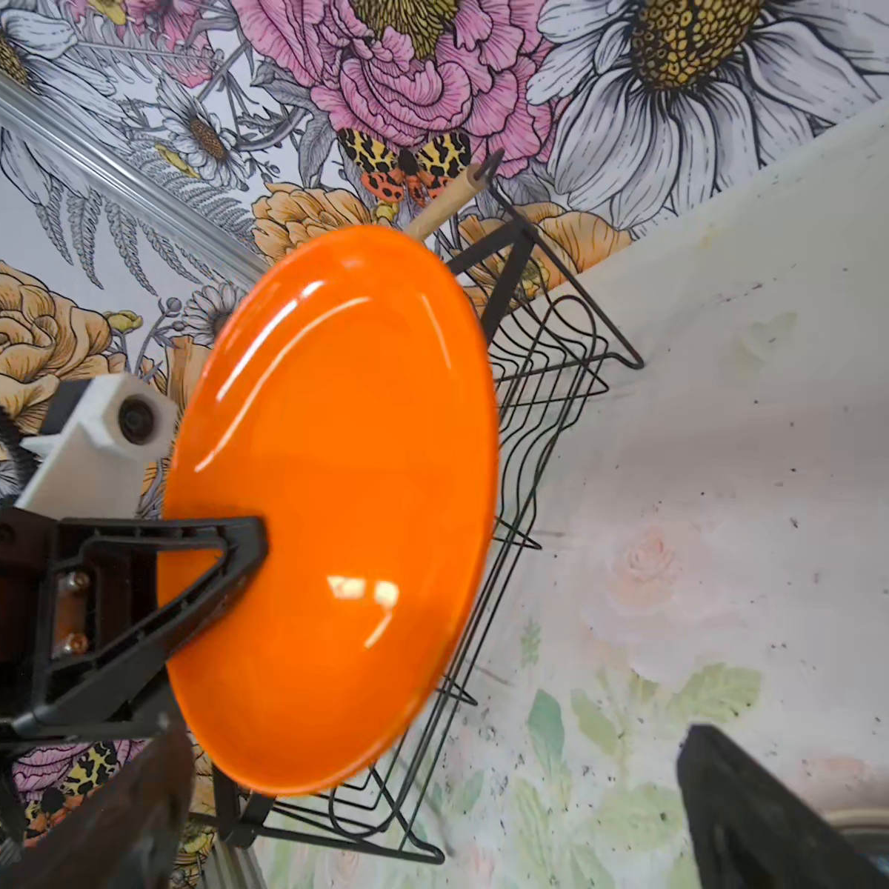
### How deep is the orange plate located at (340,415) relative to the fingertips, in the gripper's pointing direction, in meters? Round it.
Around 0.09m.

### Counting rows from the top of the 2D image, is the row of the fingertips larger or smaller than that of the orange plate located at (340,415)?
Larger.

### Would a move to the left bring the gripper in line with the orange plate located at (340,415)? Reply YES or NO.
YES.

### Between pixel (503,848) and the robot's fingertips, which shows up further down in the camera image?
Pixel (503,848).

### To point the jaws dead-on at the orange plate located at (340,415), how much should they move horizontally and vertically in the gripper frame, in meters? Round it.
Left by 0.03m, up by 0.03m.

